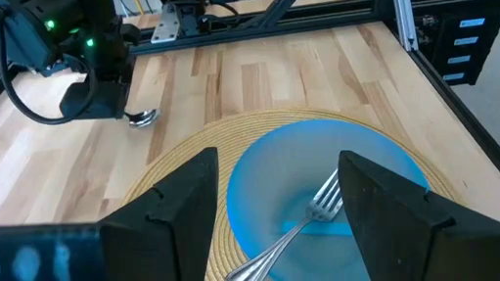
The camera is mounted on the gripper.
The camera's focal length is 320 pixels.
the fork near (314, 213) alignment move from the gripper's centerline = Right: 5 cm and down: 16 cm.
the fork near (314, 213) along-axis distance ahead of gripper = 17 cm.
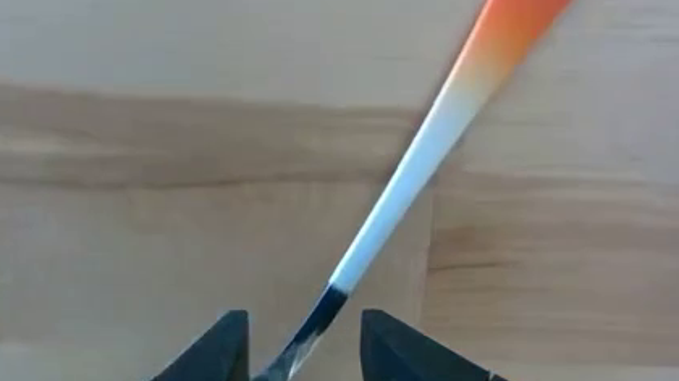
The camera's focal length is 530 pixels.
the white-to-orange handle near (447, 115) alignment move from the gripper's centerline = Right: 3 cm and up: 4 cm.
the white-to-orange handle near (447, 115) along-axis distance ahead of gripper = 2 cm.
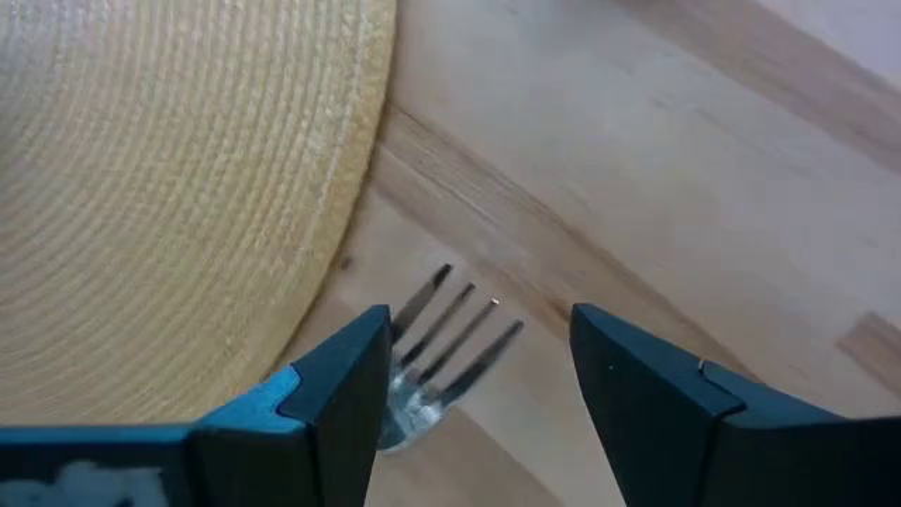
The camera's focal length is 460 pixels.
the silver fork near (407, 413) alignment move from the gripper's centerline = Left: 2 cm and down: 3 cm.
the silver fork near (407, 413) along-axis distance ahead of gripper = 1 cm.
